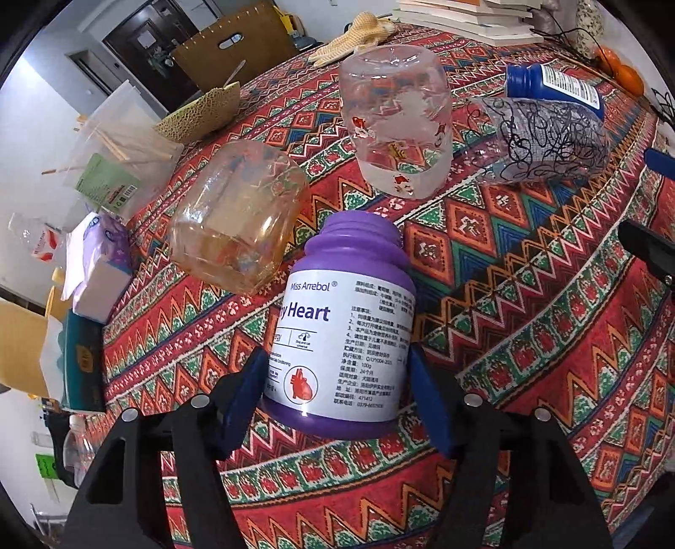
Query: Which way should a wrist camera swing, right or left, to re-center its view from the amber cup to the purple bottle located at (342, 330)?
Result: Right
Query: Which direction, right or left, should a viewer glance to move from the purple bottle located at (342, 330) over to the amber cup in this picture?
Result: Left
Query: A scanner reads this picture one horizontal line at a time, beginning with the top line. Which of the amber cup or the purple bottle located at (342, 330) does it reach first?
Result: The amber cup
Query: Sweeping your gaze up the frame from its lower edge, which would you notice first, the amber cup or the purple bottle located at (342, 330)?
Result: The purple bottle
